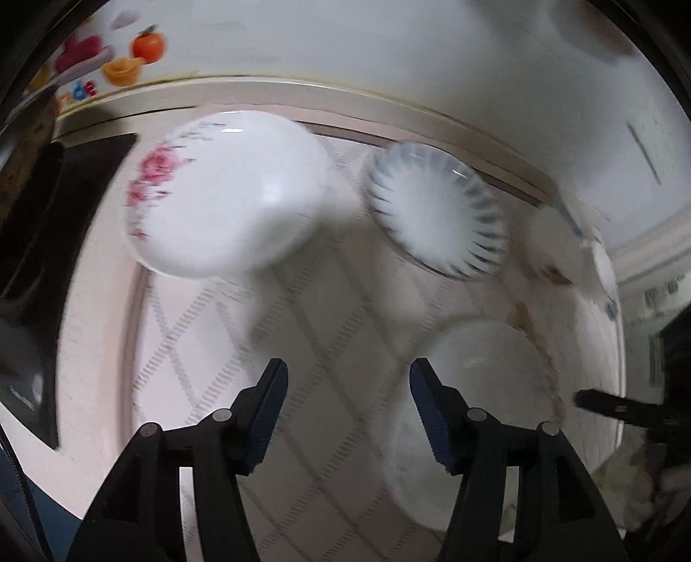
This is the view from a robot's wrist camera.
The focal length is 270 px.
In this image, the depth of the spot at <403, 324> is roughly 24.9cm.
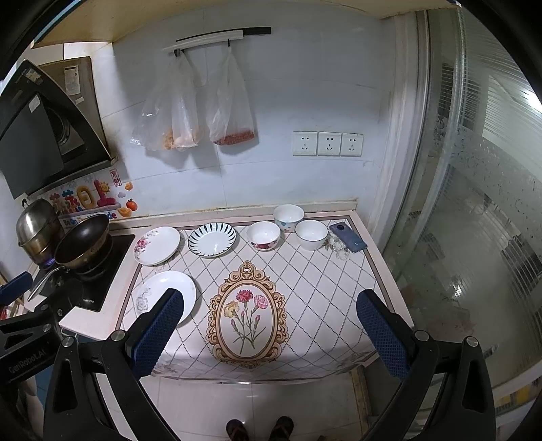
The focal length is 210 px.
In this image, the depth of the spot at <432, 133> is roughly 47.1cm.
